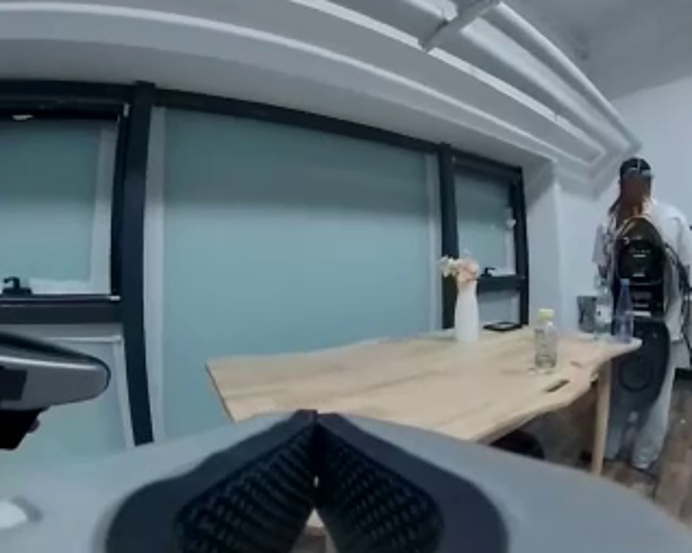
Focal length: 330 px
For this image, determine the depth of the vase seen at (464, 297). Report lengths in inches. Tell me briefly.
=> Estimated at 51.7 inches.
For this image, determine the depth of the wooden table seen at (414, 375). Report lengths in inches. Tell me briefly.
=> Estimated at 36.6 inches.
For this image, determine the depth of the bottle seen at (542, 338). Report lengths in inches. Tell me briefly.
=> Estimated at 34.5 inches.
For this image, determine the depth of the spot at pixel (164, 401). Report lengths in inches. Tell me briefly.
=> Estimated at 50.4 inches.
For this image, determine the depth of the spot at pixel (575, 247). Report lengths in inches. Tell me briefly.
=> Estimated at 105.3 inches.
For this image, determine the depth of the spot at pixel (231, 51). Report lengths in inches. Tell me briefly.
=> Estimated at 41.2 inches.
